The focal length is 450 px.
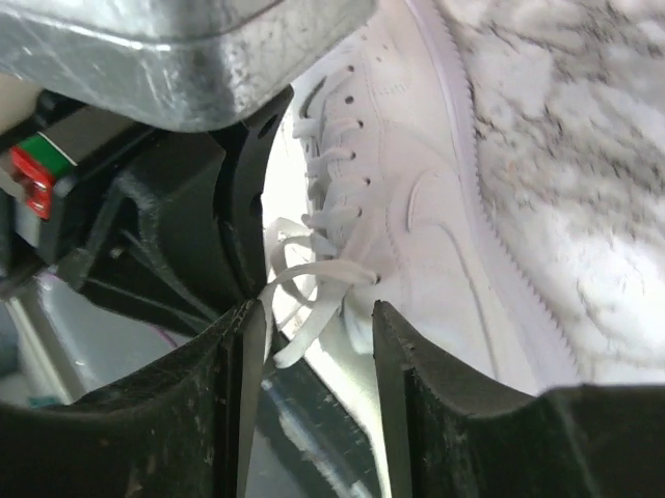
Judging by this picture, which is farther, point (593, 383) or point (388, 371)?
point (593, 383)

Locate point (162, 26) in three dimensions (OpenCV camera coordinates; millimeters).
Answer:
(-17, -23, 46)

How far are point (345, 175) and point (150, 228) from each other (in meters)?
0.10

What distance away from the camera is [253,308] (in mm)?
136

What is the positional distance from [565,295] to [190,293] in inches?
7.07

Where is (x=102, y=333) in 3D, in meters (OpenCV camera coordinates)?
(-0.376, 0.138, 0.732)

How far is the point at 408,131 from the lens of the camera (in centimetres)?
19.0

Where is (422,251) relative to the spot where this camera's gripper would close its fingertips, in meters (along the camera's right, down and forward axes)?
(0.039, -0.019, 0.023)

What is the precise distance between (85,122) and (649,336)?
0.23 m

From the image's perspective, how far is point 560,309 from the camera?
223 millimetres

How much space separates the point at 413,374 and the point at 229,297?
0.08m

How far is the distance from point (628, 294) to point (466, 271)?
84 millimetres

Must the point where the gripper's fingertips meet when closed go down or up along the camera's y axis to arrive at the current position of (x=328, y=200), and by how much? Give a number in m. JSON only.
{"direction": "up", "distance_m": 0.039}

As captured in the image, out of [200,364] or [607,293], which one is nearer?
[200,364]

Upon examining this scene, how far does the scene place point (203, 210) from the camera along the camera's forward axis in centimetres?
10.8

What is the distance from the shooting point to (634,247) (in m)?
0.20

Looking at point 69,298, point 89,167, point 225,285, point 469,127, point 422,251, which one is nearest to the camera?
point 89,167

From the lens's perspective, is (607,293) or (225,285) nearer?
(225,285)

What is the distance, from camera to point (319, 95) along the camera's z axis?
198 mm

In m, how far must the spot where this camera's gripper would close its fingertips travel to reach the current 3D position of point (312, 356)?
0.23

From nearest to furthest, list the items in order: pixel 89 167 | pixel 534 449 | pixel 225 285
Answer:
pixel 534 449 → pixel 89 167 → pixel 225 285

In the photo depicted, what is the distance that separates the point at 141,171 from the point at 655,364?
0.733 feet

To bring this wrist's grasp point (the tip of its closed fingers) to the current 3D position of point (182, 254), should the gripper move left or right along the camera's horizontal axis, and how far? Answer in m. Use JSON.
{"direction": "left", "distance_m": 0.033}

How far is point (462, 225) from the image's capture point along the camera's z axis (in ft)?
0.61

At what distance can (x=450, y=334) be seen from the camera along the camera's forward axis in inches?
6.50

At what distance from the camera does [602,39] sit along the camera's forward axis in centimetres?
18.5

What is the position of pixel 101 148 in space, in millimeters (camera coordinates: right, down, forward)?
(-42, -18, 81)
